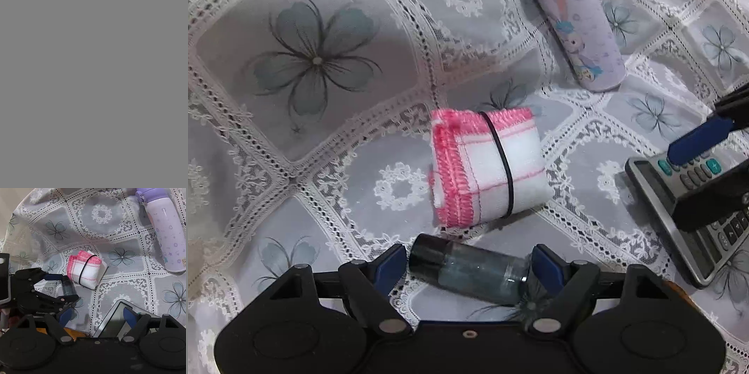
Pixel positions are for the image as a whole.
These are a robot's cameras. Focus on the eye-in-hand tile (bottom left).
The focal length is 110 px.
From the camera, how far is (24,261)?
400 mm

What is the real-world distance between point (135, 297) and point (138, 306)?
0.02 m

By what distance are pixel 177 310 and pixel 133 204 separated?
0.758 feet

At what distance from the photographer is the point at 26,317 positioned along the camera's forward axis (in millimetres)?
76

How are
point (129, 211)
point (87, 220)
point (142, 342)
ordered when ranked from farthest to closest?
1. point (87, 220)
2. point (129, 211)
3. point (142, 342)

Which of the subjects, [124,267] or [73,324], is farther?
[124,267]

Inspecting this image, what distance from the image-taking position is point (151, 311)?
0.566 ft

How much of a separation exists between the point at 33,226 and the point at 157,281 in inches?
13.54

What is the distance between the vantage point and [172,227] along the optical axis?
135mm

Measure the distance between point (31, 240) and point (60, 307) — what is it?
25.8 centimetres

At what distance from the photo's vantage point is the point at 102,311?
21.4 cm

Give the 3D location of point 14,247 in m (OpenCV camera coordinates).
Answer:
(-0.294, -0.125, 0.305)

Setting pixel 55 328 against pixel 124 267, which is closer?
pixel 55 328

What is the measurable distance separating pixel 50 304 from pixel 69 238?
6.70 inches

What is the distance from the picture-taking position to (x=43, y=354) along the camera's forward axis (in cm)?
4.0

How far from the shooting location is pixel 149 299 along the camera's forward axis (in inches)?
7.31

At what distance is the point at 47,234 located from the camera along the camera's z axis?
0.26 metres

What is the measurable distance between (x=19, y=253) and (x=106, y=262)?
342 millimetres

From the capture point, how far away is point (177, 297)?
15.9 centimetres

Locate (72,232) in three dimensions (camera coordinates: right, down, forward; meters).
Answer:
(-0.050, -0.116, 0.237)

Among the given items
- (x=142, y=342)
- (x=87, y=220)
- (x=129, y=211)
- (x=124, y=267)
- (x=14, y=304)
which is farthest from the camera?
(x=124, y=267)

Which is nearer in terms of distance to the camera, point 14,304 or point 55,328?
point 55,328

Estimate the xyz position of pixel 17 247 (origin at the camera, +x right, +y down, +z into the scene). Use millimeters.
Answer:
(-283, -124, 312)
